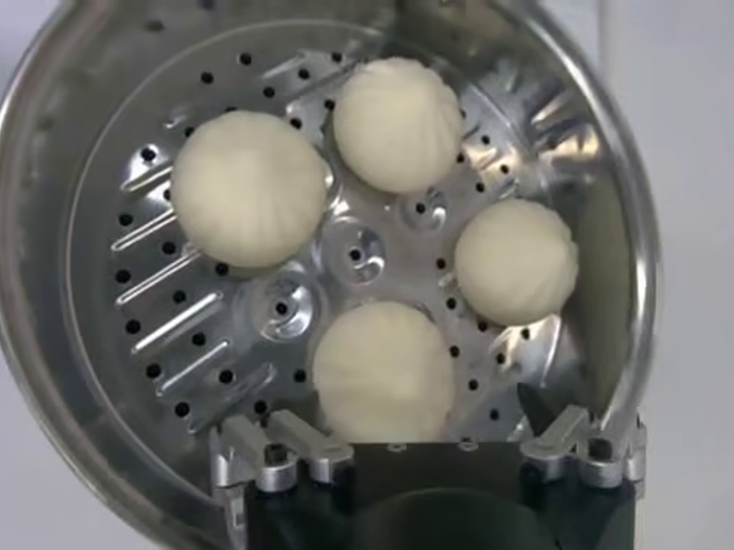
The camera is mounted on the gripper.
Which is closest to the camera between the spot at pixel (733, 326) and the spot at pixel (528, 314)?
The spot at pixel (528, 314).
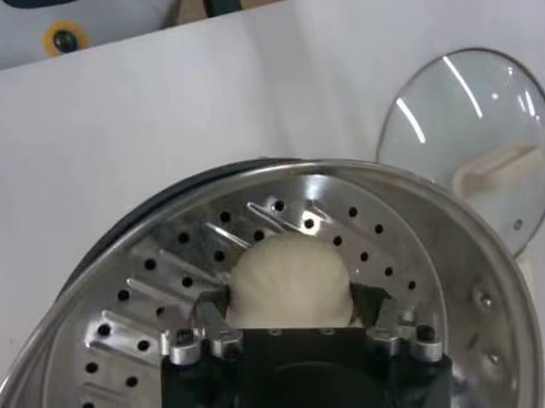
Which is closest to the camera between the spot at pixel (411, 237) and the spot at pixel (414, 103)?
The spot at pixel (411, 237).
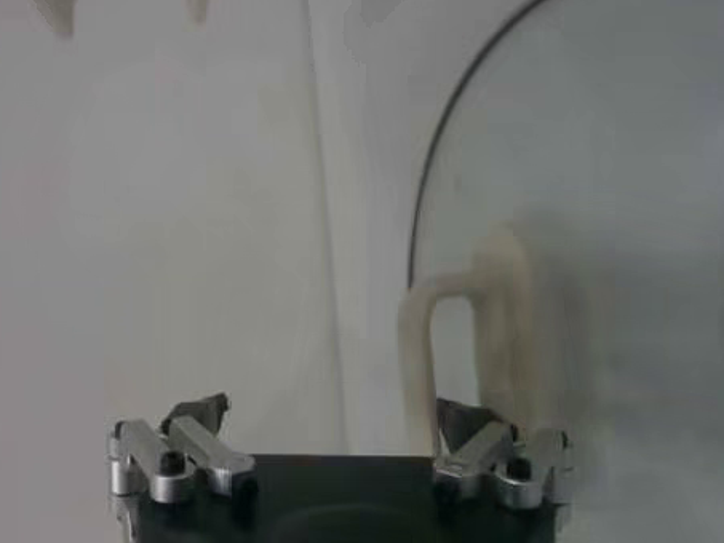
Which is closest to the camera between the spot at pixel (675, 317) and the spot at pixel (304, 270)?
The spot at pixel (675, 317).
